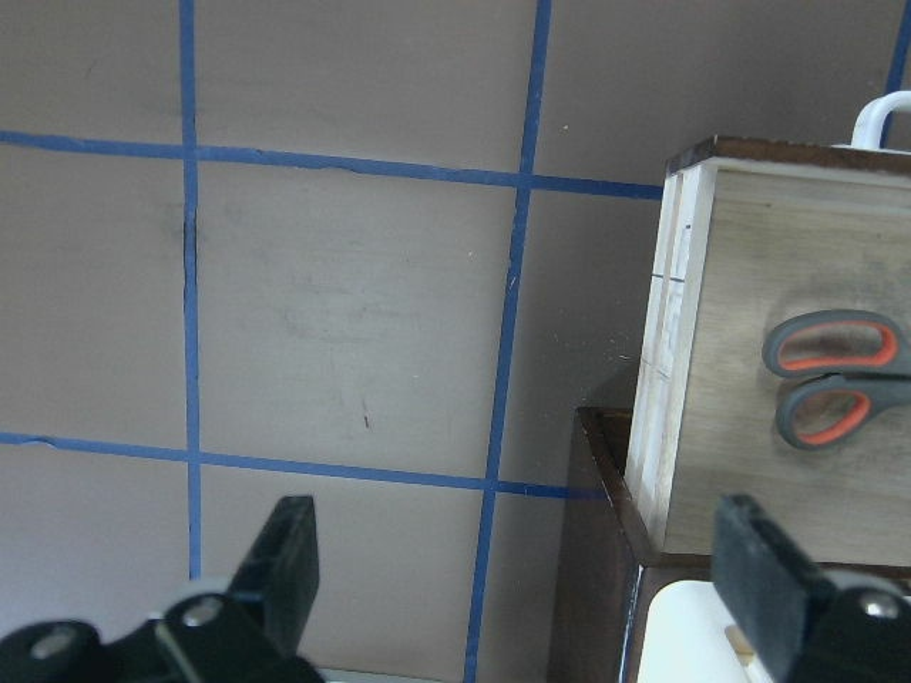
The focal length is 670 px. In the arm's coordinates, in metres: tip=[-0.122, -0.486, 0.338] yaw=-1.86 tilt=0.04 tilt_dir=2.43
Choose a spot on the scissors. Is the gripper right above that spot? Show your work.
Scissors: pixel (859, 349)
Going straight down, the gripper lands at: (500, 281)
Error right in the picture ≈ 0.196 m
Error up in the picture ≈ -0.021 m
Picture right, in the arm's axes = (cos(yaw), sin(yaw)) = (cos(-1.86), sin(-1.86)) = (-0.285, -0.958)
Picture up, in the arm's axes = (-sin(yaw), cos(yaw)) = (0.958, -0.285)
Move = error right × picture right + error up × picture up = 0.196 × (-0.285, -0.958) + (-0.021) × (0.958, -0.285) = (-0.076, -0.182) m
Goal = tip + move = (-0.122, -0.486) + (-0.076, -0.182) = (-0.198, -0.668) m
Distance to move = √((-0.076)² + (-0.182)²) = 0.197 m
Lined up (within 0.02 m)? 0.197 ≥ 0.02, so no
